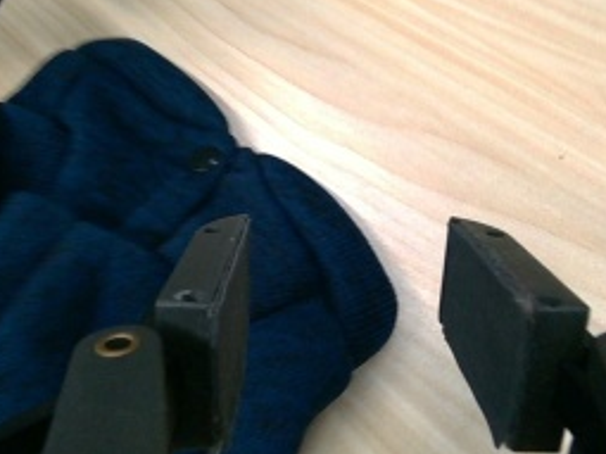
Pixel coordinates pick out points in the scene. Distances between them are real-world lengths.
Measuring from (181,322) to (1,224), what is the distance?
12.0 cm

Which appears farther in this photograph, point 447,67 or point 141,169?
point 447,67

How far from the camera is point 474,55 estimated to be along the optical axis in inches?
8.34

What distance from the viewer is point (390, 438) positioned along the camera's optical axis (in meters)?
0.16

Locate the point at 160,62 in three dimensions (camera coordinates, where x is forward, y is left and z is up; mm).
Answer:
(203, 57, 65)

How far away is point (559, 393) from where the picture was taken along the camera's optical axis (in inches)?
2.85

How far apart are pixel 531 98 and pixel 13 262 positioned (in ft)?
0.63

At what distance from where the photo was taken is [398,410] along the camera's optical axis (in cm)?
15.9

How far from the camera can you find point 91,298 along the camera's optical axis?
152 millimetres

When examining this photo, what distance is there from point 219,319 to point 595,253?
148mm

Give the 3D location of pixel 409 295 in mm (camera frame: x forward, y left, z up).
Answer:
(173, -35, -23)

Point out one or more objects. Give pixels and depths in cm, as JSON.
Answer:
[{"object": "small dark snap", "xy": [203, 160], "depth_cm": 18.3}]

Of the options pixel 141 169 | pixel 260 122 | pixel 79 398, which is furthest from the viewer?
pixel 260 122

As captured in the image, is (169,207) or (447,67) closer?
(169,207)

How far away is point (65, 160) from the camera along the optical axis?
0.17 meters

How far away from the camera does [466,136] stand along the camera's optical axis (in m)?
0.20

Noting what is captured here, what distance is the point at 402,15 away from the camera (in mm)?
225

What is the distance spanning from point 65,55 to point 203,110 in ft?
0.20
